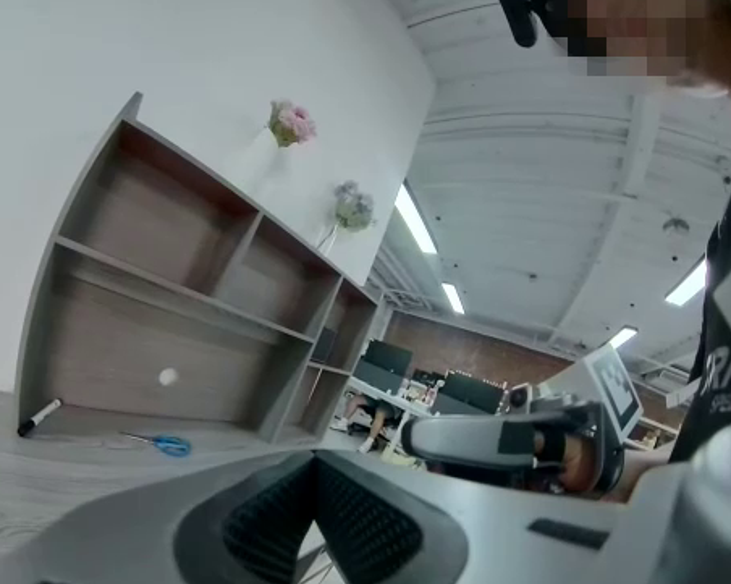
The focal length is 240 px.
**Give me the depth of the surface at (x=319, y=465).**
8.6 cm, roughly.

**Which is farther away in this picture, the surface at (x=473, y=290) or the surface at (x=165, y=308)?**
That's the surface at (x=473, y=290).

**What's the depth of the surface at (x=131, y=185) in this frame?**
Depth: 32.9 cm.

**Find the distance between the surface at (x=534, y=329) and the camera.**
About 400.6 cm.

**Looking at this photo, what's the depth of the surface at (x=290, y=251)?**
That's 63.1 cm.

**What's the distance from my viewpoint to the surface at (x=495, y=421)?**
Approximately 12.2 cm.

